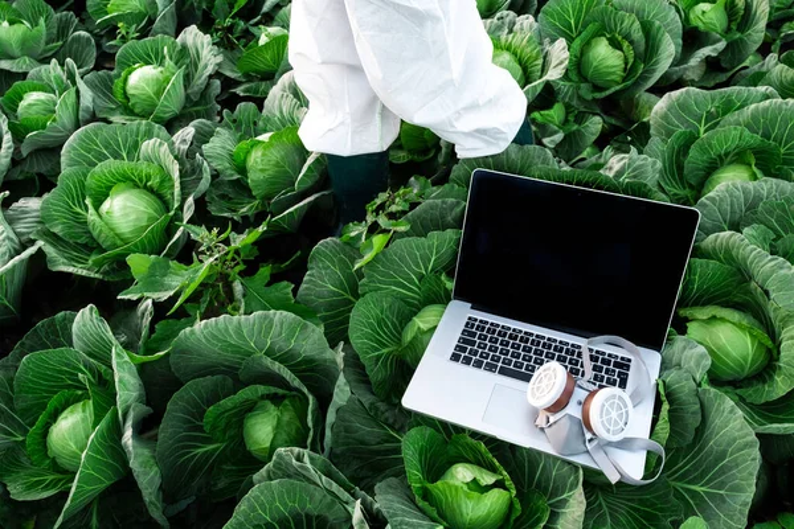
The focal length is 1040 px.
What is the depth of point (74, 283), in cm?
192.1
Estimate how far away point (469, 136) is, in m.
1.604
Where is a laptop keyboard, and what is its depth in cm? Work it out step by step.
Location: (532, 353)
Endpoints: (458, 341), (627, 370)
Span in pixels = √((627 - 458)² + (370 - 341)²) = 171 px
Real span ≈ 25.1 cm
Distance from the camera = focal length × real span / span in pixels = 1040 × 25.1 / 171 = 152.7 cm
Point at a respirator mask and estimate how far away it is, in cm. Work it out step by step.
Location: (592, 410)
Endpoints: (545, 364), (658, 476)
Span in pixels = √((658 - 545)² + (476 - 364)²) = 159 px
Real span ≈ 20.9 cm
Distance from the camera = focal length × real span / span in pixels = 1040 × 20.9 / 159 = 136.7 cm
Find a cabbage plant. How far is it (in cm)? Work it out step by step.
Location: (241, 401)
Endpoints: (166, 500), (306, 322)
Span in pixels = √((306 - 166)² + (500 - 322)²) = 226 px
Real span ≈ 32.6 cm
Distance from the camera = focal length × real span / span in pixels = 1040 × 32.6 / 226 = 150.0 cm
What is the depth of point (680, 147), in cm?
178.0
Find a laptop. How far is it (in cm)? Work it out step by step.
Location: (551, 302)
Endpoints: (440, 418), (649, 201)
Span in pixels = √((649 - 440)² + (418 - 201)²) = 301 px
Real span ≈ 43.6 cm
Distance from the camera = focal length × real span / span in pixels = 1040 × 43.6 / 301 = 150.6 cm
